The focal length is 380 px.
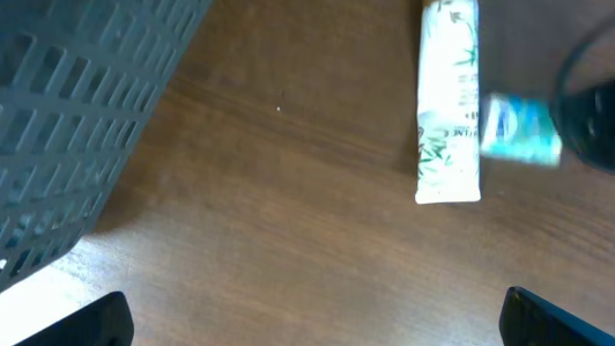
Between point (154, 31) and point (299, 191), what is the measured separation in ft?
0.623

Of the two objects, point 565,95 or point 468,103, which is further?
point 565,95

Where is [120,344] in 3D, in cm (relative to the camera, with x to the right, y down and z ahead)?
(-4.7, 4.3, 9.4)

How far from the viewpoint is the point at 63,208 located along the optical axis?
0.985 ft

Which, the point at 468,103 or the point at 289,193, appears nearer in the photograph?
the point at 468,103

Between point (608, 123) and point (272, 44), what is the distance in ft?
0.951

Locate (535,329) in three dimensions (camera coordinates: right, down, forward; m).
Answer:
(0.048, 0.033, 0.077)

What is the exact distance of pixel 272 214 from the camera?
1.255ft

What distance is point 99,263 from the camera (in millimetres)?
391

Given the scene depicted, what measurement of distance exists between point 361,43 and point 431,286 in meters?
0.256

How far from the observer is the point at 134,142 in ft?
1.239

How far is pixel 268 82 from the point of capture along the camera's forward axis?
0.378m

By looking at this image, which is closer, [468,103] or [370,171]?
[468,103]

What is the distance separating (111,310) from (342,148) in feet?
0.998

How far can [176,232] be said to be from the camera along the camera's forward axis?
38.7 cm

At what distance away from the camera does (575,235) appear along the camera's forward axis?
1.217 feet

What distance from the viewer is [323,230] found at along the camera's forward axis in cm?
38.1

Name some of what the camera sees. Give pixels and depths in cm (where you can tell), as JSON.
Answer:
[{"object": "dark grey mesh basket", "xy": [52, 107]}, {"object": "tube", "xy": [450, 85], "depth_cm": 33.2}]
